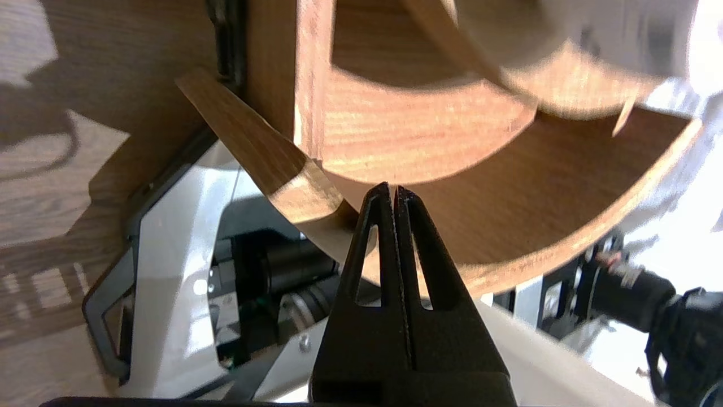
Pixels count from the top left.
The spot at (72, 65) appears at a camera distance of 55.9 centimeters.
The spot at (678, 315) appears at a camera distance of 47.4 centimeters.
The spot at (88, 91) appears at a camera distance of 57.7 centimeters.
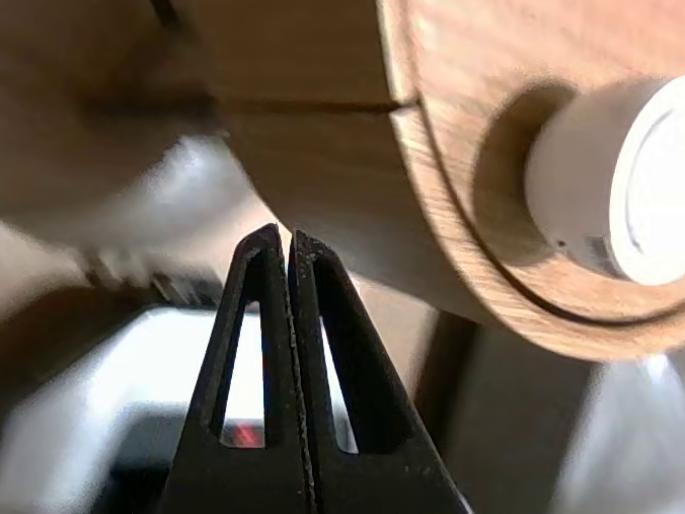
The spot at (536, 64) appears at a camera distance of 28.2 centimeters.
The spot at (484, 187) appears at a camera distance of 28.0 centimeters.
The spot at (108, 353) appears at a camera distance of 56.1 centimeters.
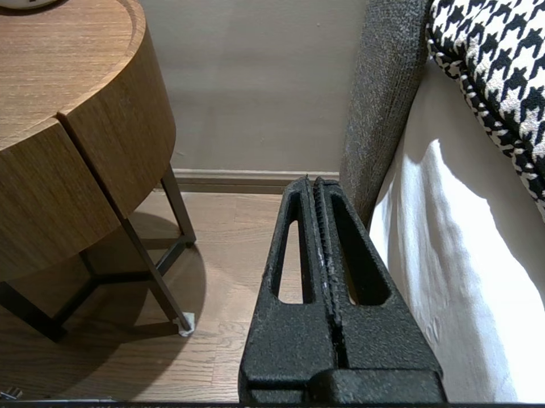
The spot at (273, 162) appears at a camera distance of 104.5 centimeters.
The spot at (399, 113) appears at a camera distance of 45.0 centimeters.
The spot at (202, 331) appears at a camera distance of 92.3 centimeters.
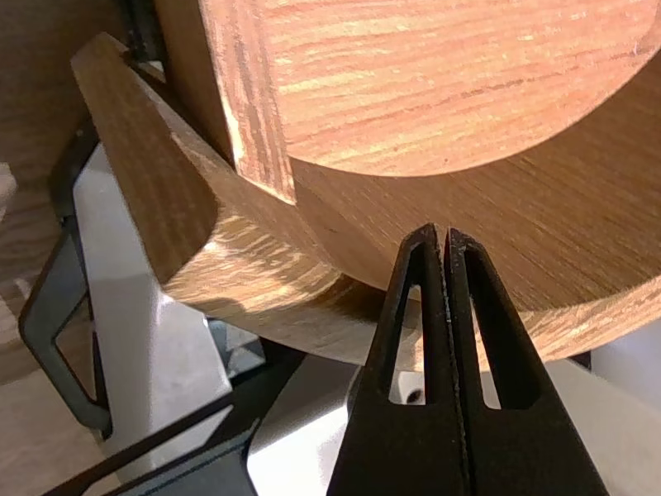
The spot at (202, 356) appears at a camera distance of 53.4 centimeters.
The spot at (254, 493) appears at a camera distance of 25.6 centimeters.
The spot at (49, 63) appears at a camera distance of 63.0 centimeters.
